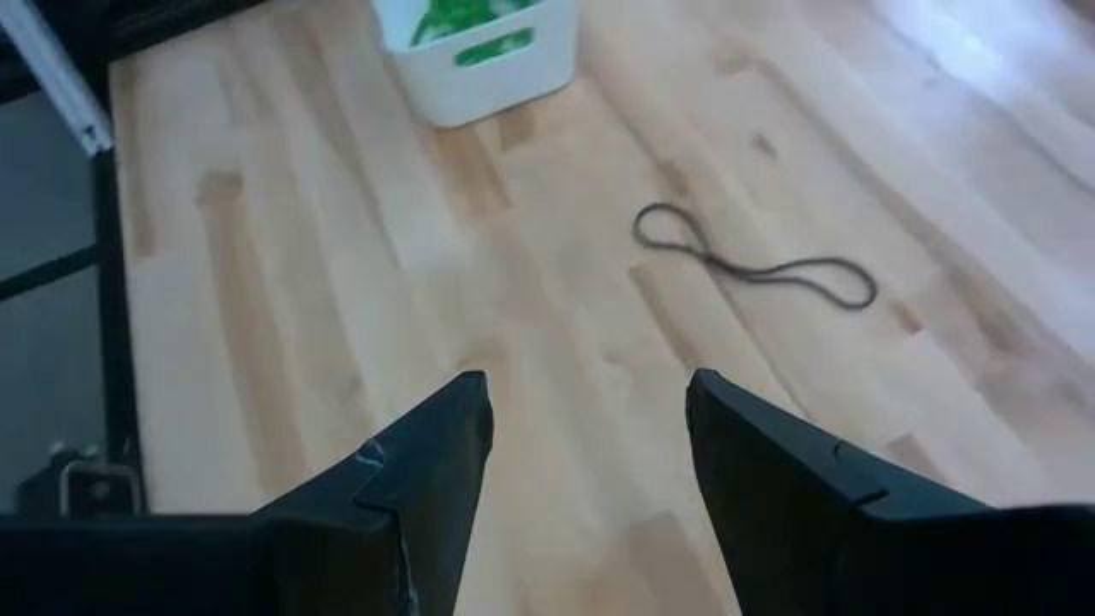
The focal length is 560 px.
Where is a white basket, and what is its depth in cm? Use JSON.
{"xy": [457, 93], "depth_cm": 39.2}
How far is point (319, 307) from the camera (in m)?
0.37
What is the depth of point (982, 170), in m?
0.35
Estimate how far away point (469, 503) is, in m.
0.09
